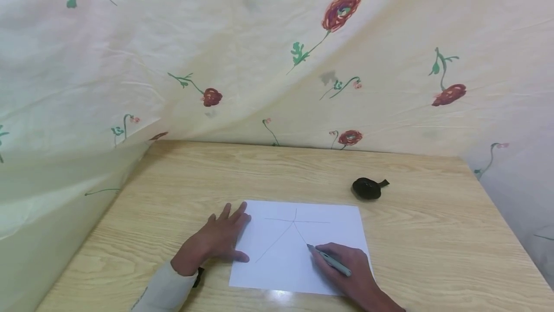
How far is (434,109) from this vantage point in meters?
0.517

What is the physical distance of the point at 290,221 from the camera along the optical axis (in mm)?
508

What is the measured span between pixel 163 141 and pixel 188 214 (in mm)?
339

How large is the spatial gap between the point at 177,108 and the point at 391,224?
2.162 ft

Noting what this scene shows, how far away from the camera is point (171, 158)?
0.667m

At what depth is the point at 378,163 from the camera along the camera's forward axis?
0.610m

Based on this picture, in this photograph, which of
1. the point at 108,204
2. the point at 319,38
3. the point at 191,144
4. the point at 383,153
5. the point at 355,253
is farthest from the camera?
the point at 191,144

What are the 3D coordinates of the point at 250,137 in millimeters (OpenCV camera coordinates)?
(-68, -72, 704)

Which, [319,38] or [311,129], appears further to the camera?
[311,129]

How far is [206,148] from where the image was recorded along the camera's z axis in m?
0.701

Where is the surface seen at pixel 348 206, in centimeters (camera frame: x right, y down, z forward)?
(20.2, 14.5, 52.9)

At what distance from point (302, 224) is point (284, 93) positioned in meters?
0.375

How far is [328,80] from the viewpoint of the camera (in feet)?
1.673

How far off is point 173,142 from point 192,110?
19.2cm

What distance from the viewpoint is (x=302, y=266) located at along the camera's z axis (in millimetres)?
447

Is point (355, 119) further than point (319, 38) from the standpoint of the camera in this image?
Yes

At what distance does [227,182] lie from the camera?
595 mm

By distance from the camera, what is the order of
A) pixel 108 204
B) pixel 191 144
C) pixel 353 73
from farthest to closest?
pixel 191 144 > pixel 108 204 > pixel 353 73

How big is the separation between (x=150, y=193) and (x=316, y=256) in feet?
1.550

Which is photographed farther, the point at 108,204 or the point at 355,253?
the point at 108,204

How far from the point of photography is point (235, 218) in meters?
0.478

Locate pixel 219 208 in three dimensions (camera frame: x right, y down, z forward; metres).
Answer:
(-0.133, 0.154, 0.539)

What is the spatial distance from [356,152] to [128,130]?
0.641 meters
